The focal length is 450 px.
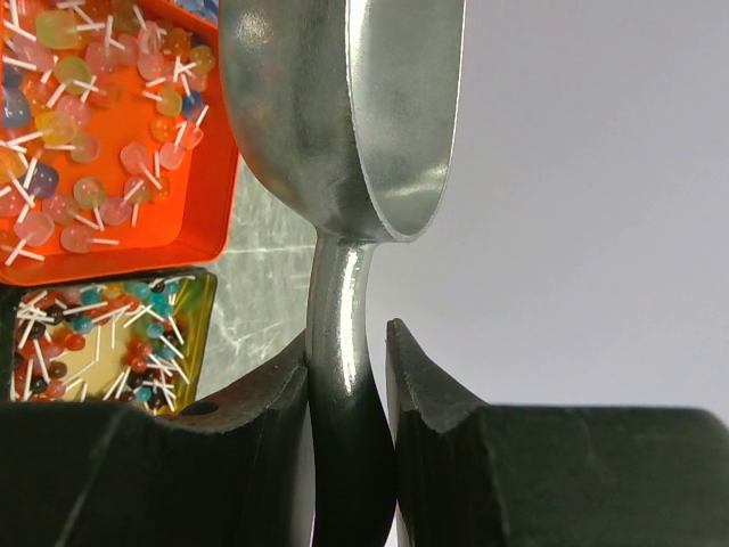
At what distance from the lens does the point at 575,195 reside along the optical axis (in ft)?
1.740

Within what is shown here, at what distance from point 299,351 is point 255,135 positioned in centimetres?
5.1

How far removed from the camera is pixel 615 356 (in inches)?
22.22

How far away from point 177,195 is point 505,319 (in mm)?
443

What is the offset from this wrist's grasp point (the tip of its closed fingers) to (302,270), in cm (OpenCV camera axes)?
(-9.8, -1.9, 50.3)

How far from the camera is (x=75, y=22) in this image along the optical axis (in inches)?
10.88

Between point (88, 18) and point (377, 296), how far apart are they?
509 millimetres

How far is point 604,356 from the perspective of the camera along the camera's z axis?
0.571m

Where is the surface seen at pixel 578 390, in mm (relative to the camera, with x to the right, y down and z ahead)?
(276, 160, 601)

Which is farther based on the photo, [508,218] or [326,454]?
[508,218]

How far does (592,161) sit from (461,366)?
33.7 cm

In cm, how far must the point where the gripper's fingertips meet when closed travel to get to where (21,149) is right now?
26.0

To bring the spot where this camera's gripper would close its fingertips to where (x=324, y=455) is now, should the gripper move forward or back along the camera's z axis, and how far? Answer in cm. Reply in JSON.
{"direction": "back", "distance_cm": 6.5}

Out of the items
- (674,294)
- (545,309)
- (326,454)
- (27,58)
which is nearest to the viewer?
(326,454)

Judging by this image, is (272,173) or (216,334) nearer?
(272,173)

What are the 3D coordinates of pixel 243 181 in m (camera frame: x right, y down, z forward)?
(-0.140, -0.096, 0.482)

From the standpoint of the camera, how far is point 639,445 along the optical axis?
0.106ft

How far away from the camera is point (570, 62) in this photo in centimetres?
49.0

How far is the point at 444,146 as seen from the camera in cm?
13.7

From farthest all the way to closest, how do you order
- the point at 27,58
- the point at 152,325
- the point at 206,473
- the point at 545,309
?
the point at 545,309
the point at 152,325
the point at 27,58
the point at 206,473

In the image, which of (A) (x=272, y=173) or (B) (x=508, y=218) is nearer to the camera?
(A) (x=272, y=173)

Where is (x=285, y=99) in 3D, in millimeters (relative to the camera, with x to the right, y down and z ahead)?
(-16, -32, 82)

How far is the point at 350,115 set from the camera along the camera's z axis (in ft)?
0.252

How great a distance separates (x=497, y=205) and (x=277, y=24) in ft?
1.754

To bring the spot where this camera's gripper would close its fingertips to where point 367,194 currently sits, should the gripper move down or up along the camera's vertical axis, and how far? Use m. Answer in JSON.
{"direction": "up", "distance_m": 0.033}

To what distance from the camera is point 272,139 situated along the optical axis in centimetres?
8.7
